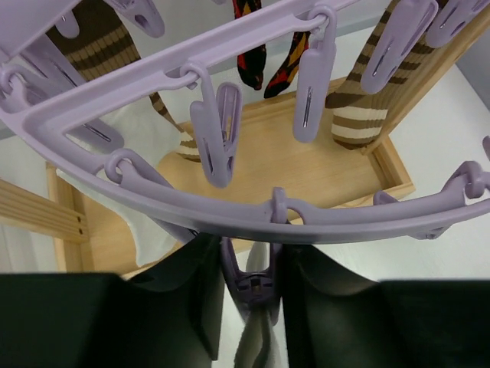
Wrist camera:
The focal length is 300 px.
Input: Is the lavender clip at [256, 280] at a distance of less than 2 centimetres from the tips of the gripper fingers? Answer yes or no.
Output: No
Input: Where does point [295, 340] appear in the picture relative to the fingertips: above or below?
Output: Below
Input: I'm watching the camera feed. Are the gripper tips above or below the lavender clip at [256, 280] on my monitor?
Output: Above
